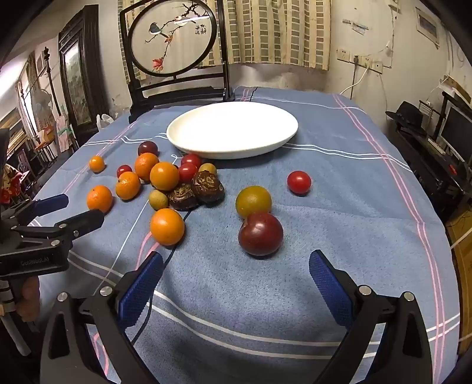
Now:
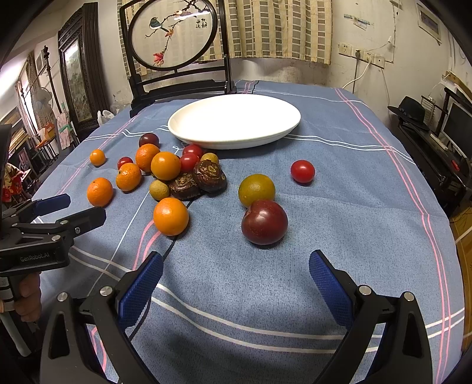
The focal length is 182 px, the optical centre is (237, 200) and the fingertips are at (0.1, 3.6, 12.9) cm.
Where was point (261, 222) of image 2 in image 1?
[257, 234]
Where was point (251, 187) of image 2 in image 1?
[248, 199]
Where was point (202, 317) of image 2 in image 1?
[200, 325]
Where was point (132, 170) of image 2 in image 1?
[131, 179]
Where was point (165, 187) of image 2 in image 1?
[164, 197]
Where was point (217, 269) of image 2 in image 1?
[215, 279]
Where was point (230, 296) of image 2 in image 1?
[227, 304]
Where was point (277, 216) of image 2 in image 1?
[273, 228]
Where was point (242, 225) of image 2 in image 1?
[239, 236]
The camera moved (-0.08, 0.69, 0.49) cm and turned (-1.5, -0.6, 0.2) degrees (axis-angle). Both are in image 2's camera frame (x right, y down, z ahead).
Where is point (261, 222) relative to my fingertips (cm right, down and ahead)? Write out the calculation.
In image 1: (257, 234)
Lens distortion: small
Corrected for the turn = (257, 234) rotated by (1.5, 0.6, -0.2) degrees = (259, 229)
Shift in y = 229 − 222 = 7 px, too small to triangulate
Depth ≈ 14.7 cm
Right of the camera = (x − centre x) × depth ÷ focal length = (261 − 237) × 14.7 ÷ 182 = 1.9 cm
Down from the camera = (y − centre y) × depth ÷ focal length = (222 − 200) × 14.7 ÷ 182 = 1.8 cm
From the fingertips = (right, down, depth) − fingertips = (1.9, 1.8, 14.7) − (0.1, 3.6, 12.9) = (1.8, -1.8, 1.8) cm
Would closing now pinch that exact spot? no
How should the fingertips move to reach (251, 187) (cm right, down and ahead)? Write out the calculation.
In image 1: (248, 199)
Lens distortion: small
Corrected for the turn = (248, 199) rotated by (1.5, 0.6, -0.2) degrees = (250, 194)
Shift in y = 194 − 187 = 7 px, too small to triangulate
Depth ≈ 17.7 cm
Right of the camera = (x − centre x) × depth ÷ focal length = (251 − 237) × 17.7 ÷ 182 = 1.4 cm
Down from the camera = (y − centre y) × depth ÷ focal length = (187 − 200) × 17.7 ÷ 182 = -1.3 cm
From the fingertips = (right, down, depth) − fingertips = (1.4, -1.3, 17.7) − (0.1, 3.6, 12.9) = (1.3, -4.9, 4.8) cm
Would closing now pinch that exact spot? no
